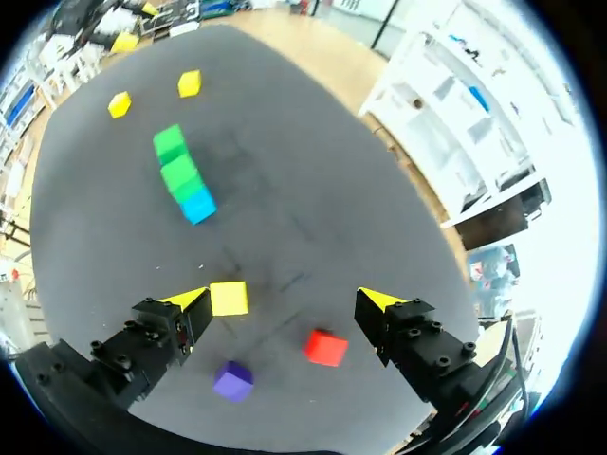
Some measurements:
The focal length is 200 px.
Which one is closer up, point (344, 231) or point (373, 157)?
Point (344, 231)
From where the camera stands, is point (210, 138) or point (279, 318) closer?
Point (279, 318)
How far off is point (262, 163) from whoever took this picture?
0.248 meters
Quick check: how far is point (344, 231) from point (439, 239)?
0.190 meters
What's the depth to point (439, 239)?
0.272 meters
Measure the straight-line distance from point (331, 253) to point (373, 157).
0.173 meters
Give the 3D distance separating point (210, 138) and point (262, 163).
0.086 meters
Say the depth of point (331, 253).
0.230 meters
